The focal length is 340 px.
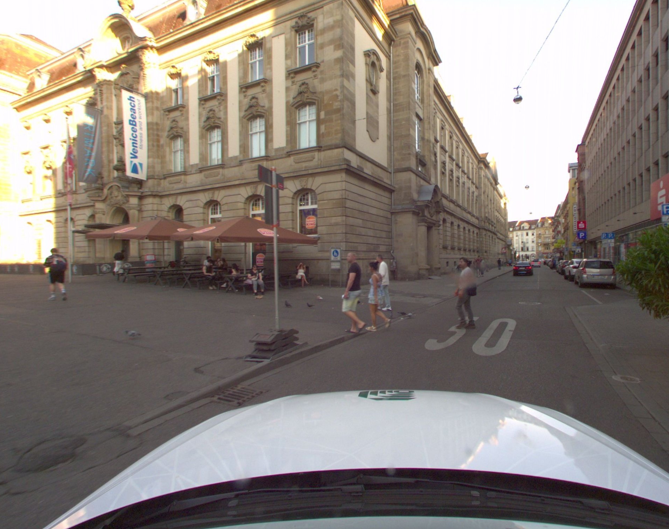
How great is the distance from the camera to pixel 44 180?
120ft

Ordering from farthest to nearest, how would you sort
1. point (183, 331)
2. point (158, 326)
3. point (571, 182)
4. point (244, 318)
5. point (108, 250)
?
point (571, 182) > point (108, 250) > point (244, 318) > point (158, 326) > point (183, 331)

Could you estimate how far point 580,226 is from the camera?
45.7m

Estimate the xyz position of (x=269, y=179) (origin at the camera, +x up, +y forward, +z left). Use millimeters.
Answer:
(1361, 5746, 1009)

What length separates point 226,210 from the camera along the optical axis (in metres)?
23.3

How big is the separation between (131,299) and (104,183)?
70.2 ft

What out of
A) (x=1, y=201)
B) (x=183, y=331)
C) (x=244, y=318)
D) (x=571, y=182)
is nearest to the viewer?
(x=183, y=331)

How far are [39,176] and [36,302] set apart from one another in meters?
32.1

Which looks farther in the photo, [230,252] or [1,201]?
[1,201]

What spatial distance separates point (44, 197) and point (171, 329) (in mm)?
37429

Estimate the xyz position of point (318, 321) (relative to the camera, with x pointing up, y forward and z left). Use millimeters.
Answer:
(-1434, 8912, 336)

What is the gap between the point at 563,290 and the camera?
1506 cm

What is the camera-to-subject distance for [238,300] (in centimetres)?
1304

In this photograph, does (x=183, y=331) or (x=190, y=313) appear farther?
(x=190, y=313)

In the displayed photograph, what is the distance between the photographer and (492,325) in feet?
25.4

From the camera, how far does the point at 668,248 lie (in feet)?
11.7

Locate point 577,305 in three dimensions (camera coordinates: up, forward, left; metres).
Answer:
(-1.35, 10.42, -8.18)

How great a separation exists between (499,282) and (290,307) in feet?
55.5

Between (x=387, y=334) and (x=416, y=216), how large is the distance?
56.9ft

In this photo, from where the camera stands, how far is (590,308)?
9187mm

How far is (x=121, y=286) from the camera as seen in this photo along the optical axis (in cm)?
1725

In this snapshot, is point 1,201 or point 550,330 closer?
point 550,330

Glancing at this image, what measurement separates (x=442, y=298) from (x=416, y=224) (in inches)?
401
